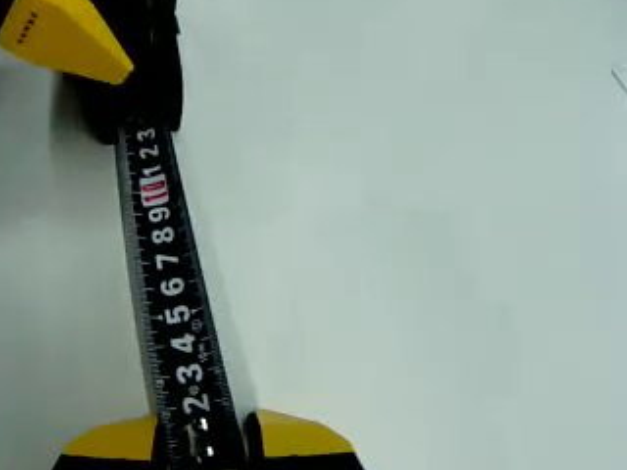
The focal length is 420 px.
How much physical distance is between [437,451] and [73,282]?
5.93 inches

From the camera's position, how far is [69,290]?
0.135 meters

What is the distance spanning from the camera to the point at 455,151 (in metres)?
0.198

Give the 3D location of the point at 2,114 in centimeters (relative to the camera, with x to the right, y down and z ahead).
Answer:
(-15.9, -6.5, 16.5)

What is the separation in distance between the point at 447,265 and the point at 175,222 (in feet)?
0.361

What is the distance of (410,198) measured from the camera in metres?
0.179

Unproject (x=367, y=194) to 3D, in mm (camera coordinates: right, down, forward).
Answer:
(23, -17, 176)

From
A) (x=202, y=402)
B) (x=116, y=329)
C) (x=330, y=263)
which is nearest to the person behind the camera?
(x=202, y=402)

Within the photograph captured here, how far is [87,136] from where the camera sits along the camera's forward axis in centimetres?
16.7

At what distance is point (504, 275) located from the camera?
0.170 m

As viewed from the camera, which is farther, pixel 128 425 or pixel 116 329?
pixel 116 329

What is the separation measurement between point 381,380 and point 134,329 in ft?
0.295

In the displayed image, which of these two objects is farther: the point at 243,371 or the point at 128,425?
the point at 243,371

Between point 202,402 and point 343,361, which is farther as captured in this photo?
point 343,361

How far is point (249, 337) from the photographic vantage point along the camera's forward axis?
140mm

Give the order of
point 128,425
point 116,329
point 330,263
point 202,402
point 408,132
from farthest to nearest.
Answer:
point 408,132
point 330,263
point 116,329
point 202,402
point 128,425

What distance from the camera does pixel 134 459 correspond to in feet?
0.250

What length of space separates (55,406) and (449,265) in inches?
6.33

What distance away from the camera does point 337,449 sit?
9.0cm

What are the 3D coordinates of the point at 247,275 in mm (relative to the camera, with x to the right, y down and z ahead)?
(-24, 15, 151)

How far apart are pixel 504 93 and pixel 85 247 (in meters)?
0.246

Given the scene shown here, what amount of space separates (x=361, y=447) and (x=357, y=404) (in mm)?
16

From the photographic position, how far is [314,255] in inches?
6.26
